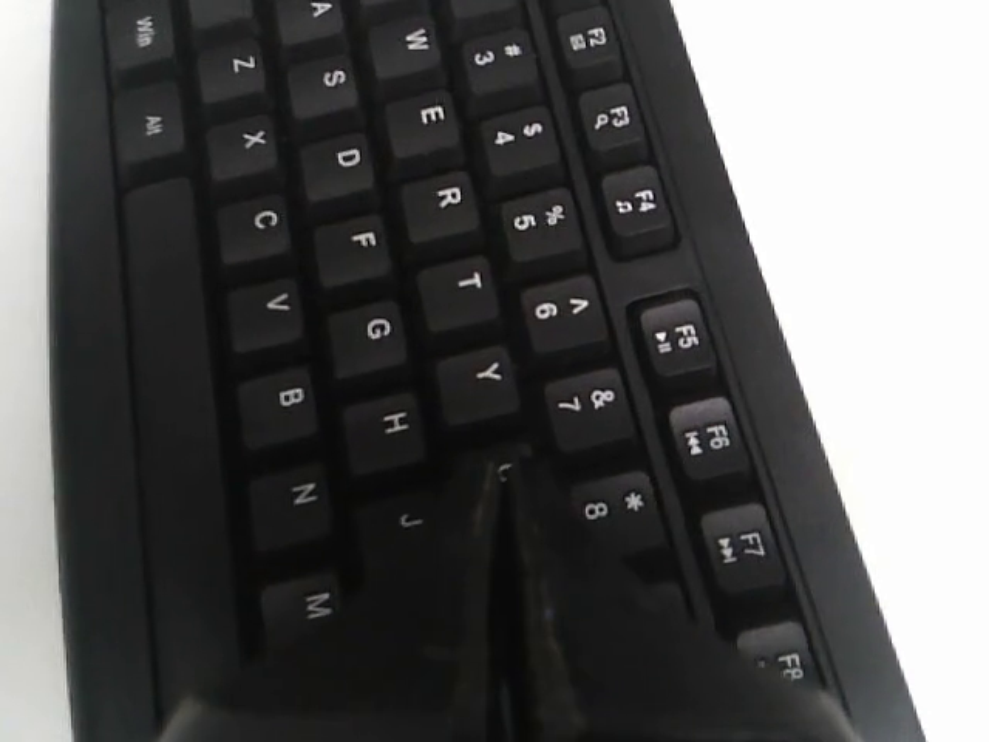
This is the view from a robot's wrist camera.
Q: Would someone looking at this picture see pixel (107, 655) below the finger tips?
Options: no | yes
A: yes
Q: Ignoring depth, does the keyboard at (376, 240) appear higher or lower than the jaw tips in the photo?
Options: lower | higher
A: higher
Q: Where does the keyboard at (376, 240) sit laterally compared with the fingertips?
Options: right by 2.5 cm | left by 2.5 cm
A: left by 2.5 cm
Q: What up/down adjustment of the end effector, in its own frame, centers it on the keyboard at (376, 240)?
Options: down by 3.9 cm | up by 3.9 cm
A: up by 3.9 cm
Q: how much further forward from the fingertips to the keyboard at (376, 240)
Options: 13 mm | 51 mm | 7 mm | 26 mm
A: 51 mm
